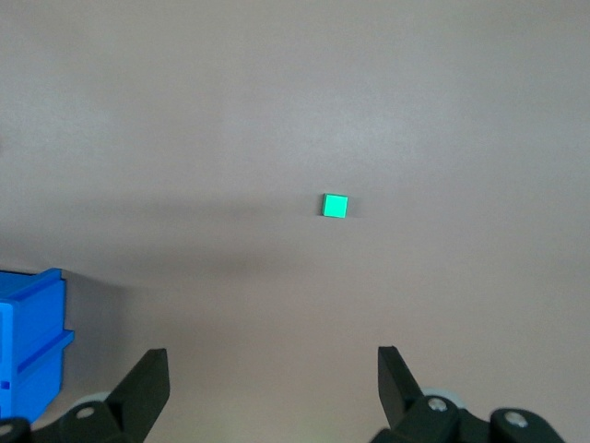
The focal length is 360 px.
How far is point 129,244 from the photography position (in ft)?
2.065

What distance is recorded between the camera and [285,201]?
619 mm

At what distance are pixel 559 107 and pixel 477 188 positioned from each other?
0.614 feet

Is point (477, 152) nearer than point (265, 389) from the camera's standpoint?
Yes

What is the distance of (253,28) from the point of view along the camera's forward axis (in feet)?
1.876

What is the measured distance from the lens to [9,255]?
24.84 inches

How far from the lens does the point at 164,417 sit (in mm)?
686

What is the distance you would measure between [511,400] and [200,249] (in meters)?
0.660

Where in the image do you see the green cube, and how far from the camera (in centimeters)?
(336,204), 58.9 centimeters

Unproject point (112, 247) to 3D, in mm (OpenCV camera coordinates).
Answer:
(-329, 44, 630)

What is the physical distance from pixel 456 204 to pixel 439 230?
0.054 metres

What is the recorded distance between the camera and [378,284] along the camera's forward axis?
64.5 centimetres

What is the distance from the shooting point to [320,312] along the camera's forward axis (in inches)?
25.71

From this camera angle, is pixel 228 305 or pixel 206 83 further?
pixel 228 305

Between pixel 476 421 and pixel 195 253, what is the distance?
578 millimetres

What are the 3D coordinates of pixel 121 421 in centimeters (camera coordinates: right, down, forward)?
(-5.7, 6.4, 11.3)

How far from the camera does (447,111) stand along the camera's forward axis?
0.596 m
